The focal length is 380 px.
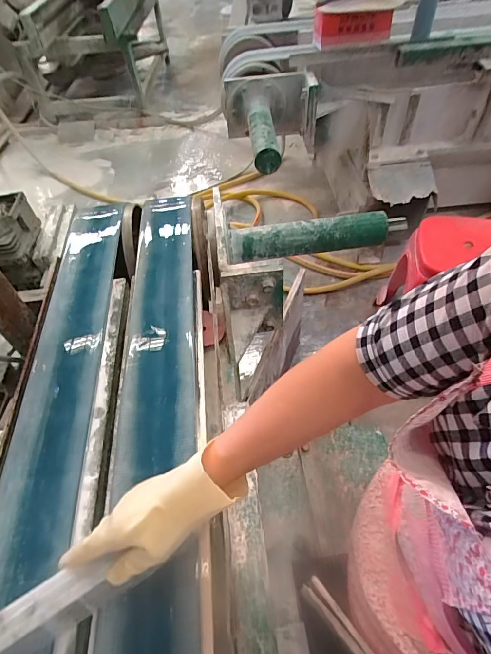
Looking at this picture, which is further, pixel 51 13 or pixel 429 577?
pixel 51 13

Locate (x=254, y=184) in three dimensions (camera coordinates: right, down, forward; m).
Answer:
(0.058, -0.878, 2.312)

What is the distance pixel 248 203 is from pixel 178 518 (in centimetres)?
208.0

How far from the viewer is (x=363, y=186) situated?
1732 mm

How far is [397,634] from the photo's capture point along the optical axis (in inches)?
18.72

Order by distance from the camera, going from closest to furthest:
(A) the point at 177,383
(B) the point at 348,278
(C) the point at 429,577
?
(C) the point at 429,577, (A) the point at 177,383, (B) the point at 348,278

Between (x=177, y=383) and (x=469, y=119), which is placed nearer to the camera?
(x=177, y=383)

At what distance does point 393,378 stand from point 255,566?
303 mm

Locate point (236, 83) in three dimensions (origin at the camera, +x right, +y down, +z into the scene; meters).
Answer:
(-0.036, -0.931, 1.441)

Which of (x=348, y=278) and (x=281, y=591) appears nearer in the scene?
(x=281, y=591)

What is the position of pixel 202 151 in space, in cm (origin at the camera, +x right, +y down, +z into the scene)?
(-29.2, -120.3, 257.9)

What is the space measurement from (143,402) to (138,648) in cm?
29.4

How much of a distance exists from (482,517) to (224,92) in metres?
1.69

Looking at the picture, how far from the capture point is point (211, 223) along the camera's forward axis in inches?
36.10

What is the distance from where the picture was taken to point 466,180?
181.3cm

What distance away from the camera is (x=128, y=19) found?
7.336 feet

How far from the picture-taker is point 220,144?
8.606 feet

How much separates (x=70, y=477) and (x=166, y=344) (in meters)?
0.24

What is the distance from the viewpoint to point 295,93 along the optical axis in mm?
1454

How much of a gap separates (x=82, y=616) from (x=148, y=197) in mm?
2209

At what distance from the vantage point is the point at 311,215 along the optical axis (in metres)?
2.23

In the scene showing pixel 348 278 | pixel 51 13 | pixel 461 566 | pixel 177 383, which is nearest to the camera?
pixel 461 566

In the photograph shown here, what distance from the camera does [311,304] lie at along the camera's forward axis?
5.497 feet
